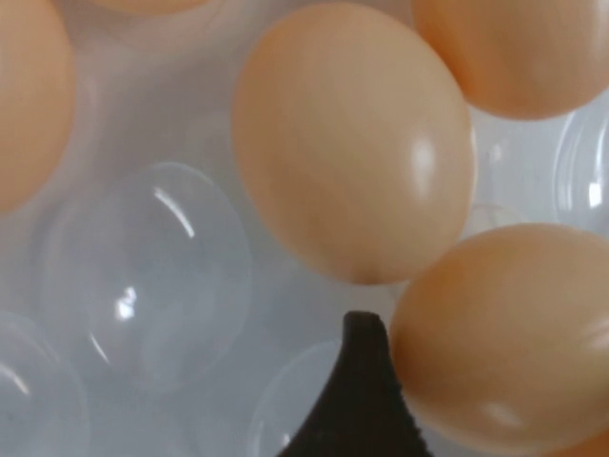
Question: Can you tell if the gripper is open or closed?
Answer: Not for certain, as only a dark tip at the bottom edge is in view.

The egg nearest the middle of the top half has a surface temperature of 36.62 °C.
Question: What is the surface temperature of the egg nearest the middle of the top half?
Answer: 36.62 °C

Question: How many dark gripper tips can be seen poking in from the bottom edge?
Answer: Just one

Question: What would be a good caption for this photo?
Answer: Several brown eggs sit in a clear plastic tray beside a dark gripper tip.

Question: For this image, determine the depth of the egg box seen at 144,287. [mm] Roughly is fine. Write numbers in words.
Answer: one hundred thirty-five millimetres

